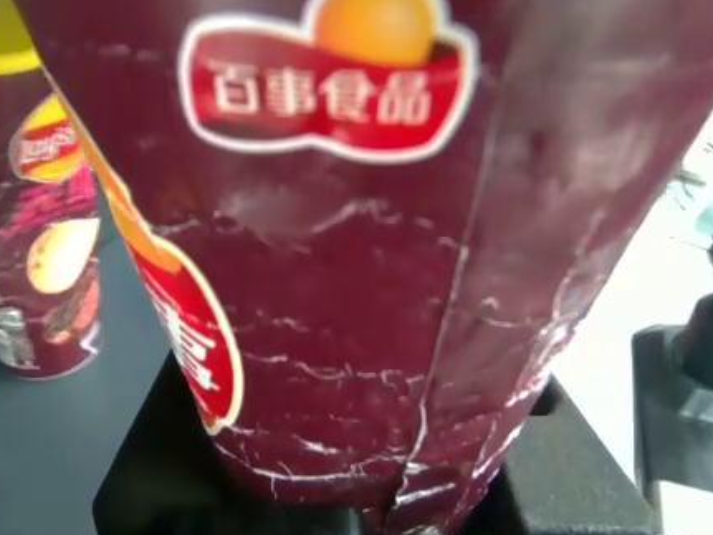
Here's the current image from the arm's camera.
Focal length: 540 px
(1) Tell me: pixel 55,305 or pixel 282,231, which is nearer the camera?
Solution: Pixel 282,231
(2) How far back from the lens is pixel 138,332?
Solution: 35.6 cm
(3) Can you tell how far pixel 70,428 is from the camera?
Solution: 29.4 cm
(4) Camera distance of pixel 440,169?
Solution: 3.8 cm
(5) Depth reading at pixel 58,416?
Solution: 29.7 cm
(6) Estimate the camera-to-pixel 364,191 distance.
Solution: 3.9 cm
